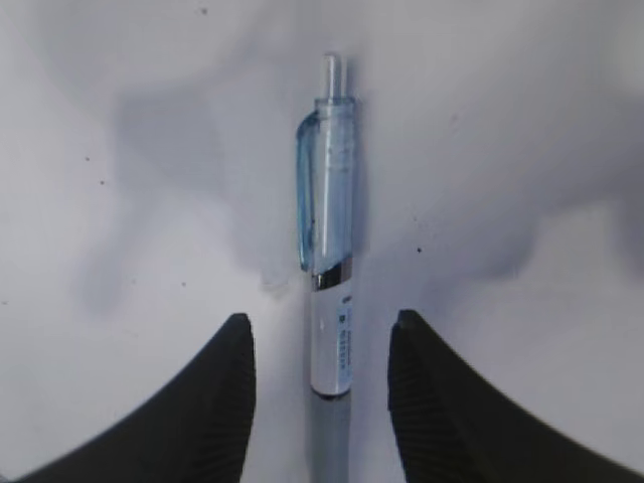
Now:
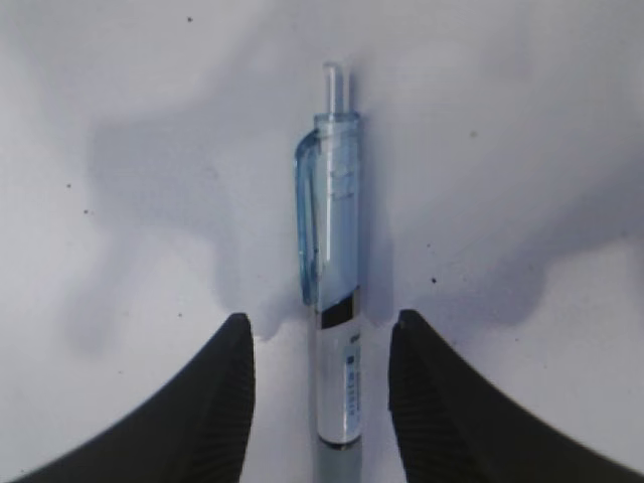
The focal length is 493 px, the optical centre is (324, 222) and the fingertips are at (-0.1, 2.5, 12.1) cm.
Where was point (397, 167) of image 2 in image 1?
[388, 146]
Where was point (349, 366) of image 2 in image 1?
[341, 324]
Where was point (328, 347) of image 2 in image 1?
[322, 308]
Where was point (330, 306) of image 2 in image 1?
[325, 270]
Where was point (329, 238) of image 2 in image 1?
[326, 208]
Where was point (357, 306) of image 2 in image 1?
[350, 270]
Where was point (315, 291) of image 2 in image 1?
[311, 257]
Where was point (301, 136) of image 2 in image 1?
[302, 117]
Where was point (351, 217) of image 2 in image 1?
[346, 190]
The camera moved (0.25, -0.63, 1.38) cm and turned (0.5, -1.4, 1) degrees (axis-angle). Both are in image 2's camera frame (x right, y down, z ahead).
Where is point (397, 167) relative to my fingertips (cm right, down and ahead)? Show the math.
Match in image 1: (388, 146)
Lens distortion: small
Without the rotation = (388, 146) rotated by (-0.5, 1.4, -1) degrees = (399, 149)
Shift in y = 149 - 167 = -18 px
Pixels from centre = 149 - 222 = -73 px
Depth = (focal length * move down - pixels from centre * move ahead) / shift = (493 * (-0.63) - (-73) * 1.38) / (-18) = (-310.59 - (-100.74)) / (-18) = -209.85 / (-18) = 11.7 cm
Right of the camera = (x - centre x) * depth / focal length = (397 - 324) * 11.7 / 493 = 1.7 cm
Down from the camera = (y - centre y) * depth / focal length = (167 - 222) * 11.7 / 493 = -1.3 cm
Offset = (right, down, depth) - fingertips = (1.7, -1.3, 11.7) - (-0.1, 2.5, 12.1) = (1.8, -3.8, -0.4) cm
Would the fingertips close on that exact spot? no
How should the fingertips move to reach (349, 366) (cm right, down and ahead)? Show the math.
Match in image 1: (341, 324)
Lens distortion: small
Without the rotation = (341, 324) rotated by (-0.5, 1.4, -1) degrees = (355, 328)
Shift in y = 328 - 366 = -38 px
Pixels from centre = 328 - 222 = 106 px
Depth = (focal length * move down - pixels from centre * move ahead) / shift = (493 * (-0.63) - 106 * 1.38) / (-38) = (-310.59 - 146.28) / (-38) = -456.87 / (-38) = 12.0 cm
Right of the camera = (x - centre x) * depth / focal length = (349 - 324) * 12.0 / 493 = 0.6 cm
Down from the camera = (y - centre y) * depth / focal length = (366 - 222) * 12.0 / 493 = 3.5 cm
Offset = (right, down, depth) - fingertips = (0.6, 3.5, 12.0) - (-0.1, 2.5, 12.1) = (0.7, 1.0, -0.1) cm
Would the fingertips close on that exact spot? yes
